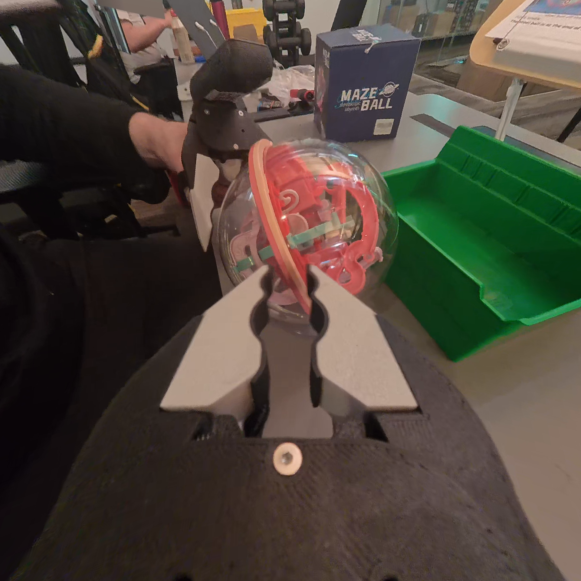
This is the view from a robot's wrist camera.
In three-dimensional space, how far apart are the dark blue box at [361, 85] and the paper stand at [534, 34] in cm? Answer: 26.2 cm
What is the depth value of the paper stand at [534, 34] in cm? Answer: 30.7 cm
What distance is the green plastic bin at [471, 251] from the camera at in cm? Answer: 33.6 cm
In this picture, how far from the camera is the grey table at [520, 418] in cm? Answer: 21.3 cm
Compute the depth of the dark blue box at [361, 85] in camera coordinates. Measure in cm. Answer: 49.0 cm
Please give distance of the grey table at [520, 418] from the maze ball at [314, 201]. Measure in cm. Answer: 25.8 cm
